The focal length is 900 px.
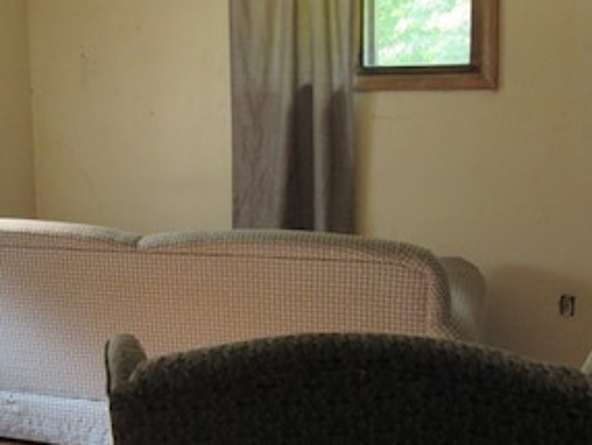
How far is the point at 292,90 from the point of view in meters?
3.80

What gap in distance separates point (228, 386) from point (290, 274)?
5.50 feet

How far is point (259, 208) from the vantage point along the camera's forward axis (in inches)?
155

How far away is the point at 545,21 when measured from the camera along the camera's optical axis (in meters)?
3.48

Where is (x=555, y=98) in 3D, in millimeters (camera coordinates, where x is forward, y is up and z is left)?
(3501, 457, -941)

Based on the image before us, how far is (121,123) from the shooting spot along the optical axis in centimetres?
431

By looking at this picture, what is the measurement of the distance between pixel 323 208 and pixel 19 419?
1.50 metres

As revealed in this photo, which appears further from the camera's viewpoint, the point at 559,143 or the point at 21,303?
the point at 559,143

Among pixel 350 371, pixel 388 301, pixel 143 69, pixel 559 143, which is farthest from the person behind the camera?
pixel 143 69

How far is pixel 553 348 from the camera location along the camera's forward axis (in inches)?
143

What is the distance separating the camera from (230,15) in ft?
12.8

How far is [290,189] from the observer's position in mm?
3873

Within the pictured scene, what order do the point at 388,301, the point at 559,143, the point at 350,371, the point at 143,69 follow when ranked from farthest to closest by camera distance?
the point at 143,69 > the point at 559,143 > the point at 388,301 > the point at 350,371

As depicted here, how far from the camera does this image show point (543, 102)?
3.52 m

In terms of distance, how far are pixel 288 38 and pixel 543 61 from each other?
3.23 ft

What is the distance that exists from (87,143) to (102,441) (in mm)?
1822

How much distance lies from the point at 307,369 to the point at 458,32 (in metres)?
2.84

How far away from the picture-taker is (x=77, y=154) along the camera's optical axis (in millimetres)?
4436

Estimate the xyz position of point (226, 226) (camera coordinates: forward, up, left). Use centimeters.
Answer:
(412, -2, 32)

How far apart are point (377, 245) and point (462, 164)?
1.15 m

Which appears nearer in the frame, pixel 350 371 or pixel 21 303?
pixel 350 371

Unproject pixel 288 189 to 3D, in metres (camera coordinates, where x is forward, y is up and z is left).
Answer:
(3.86, 0.14, 0.04)
